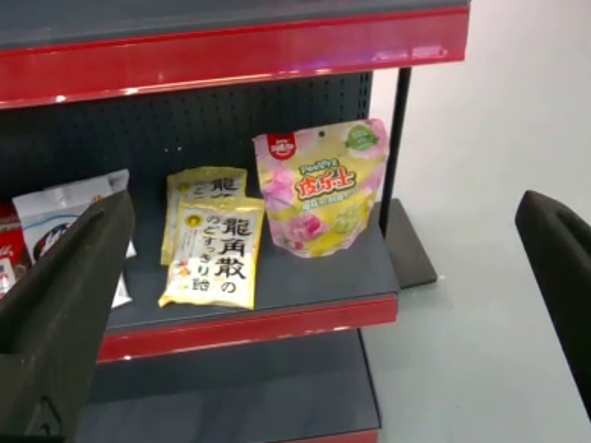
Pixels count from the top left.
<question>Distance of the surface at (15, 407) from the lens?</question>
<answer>7.1 cm</answer>
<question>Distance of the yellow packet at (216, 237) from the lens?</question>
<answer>74.6 cm</answer>
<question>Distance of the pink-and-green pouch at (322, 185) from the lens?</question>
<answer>66.6 cm</answer>
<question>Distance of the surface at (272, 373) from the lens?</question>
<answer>105.4 cm</answer>
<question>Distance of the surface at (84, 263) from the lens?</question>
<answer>9.9 cm</answer>
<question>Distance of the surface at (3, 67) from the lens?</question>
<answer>35.9 cm</answer>
